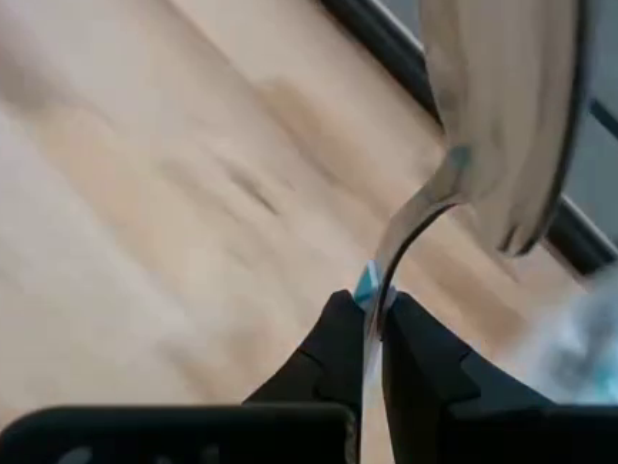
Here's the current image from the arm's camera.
Out of point (x=120, y=317) and point (x=293, y=203), which one is the farther away? Answer in a sentence.
=> Point (x=293, y=203) is farther.
Out of point (x=391, y=82) and point (x=103, y=351), which one is the farther away? Answer in a sentence.
=> Point (x=391, y=82) is farther.
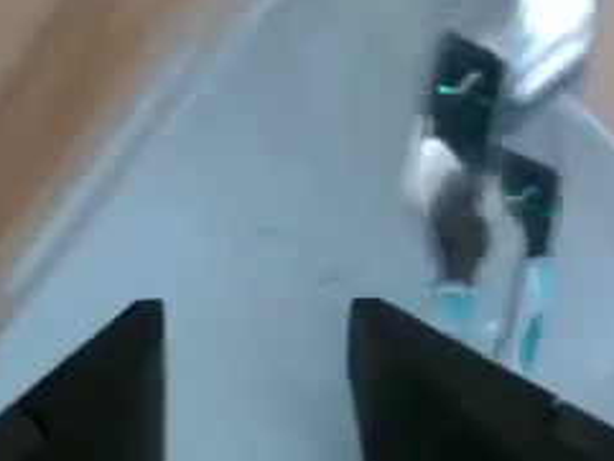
Out of point (x=143, y=276) and point (x=149, y=418), which one is the farther away? Answer in a sentence.
=> Point (x=143, y=276) is farther.
Out of point (x=54, y=52) and point (x=286, y=291), which one is the farther away? Answer in a sentence.
=> Point (x=286, y=291) is farther.
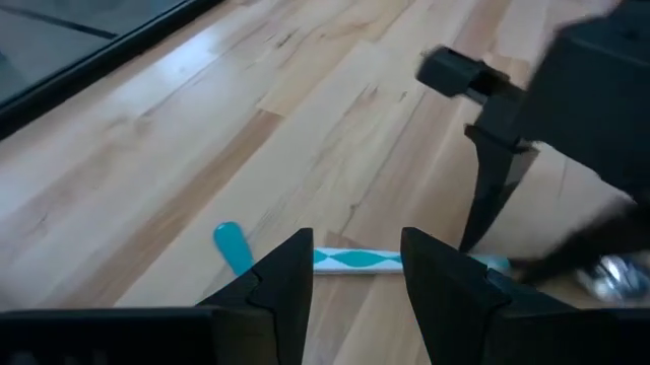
Out of point (x=370, y=224) and point (x=464, y=15), which one is the farther away? Answer in a sentence.
=> Point (x=464, y=15) is farther.
Out of point (x=518, y=241) and point (x=6, y=180), which one is the farther away? Answer in a sentence.
=> Point (x=6, y=180) is farther.
